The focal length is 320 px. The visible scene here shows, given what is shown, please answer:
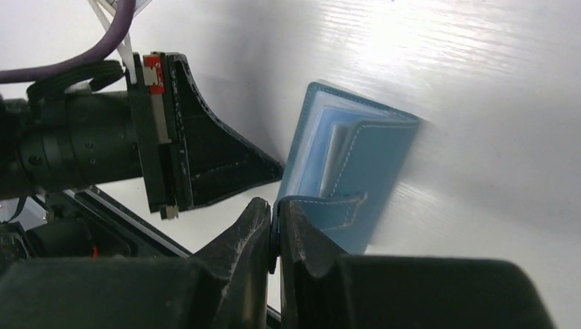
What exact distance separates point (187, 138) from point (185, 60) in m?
0.05

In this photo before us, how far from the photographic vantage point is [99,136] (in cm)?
17.2

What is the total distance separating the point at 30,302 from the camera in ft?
0.10

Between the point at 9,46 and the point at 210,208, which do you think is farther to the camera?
the point at 9,46

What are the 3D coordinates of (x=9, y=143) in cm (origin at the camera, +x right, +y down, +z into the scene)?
(-14.3, -1.1, 15.5)

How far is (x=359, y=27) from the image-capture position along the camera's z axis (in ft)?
0.69

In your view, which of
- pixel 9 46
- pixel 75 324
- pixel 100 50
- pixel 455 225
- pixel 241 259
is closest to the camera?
pixel 75 324

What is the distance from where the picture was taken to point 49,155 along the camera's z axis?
0.16m

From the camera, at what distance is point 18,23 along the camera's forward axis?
1.326 feet

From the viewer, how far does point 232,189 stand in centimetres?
22.9

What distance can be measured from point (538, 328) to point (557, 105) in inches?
7.52

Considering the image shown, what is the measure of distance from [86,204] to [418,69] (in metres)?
0.43

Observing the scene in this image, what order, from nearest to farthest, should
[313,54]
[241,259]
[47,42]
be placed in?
1. [241,259]
2. [313,54]
3. [47,42]

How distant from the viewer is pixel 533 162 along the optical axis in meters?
0.18

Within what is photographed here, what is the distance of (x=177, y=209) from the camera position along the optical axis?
19.6 cm

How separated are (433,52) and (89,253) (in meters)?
0.45

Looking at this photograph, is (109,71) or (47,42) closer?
(109,71)

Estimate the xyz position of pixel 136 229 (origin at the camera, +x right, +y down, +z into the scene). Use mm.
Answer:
(-189, 80, 378)

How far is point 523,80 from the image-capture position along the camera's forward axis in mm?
176

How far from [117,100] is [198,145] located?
0.174 ft

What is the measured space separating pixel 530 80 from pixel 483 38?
3.4 cm

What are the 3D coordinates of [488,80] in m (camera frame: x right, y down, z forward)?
(0.113, -0.048, 0.184)

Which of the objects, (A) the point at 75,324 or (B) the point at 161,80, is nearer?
(A) the point at 75,324
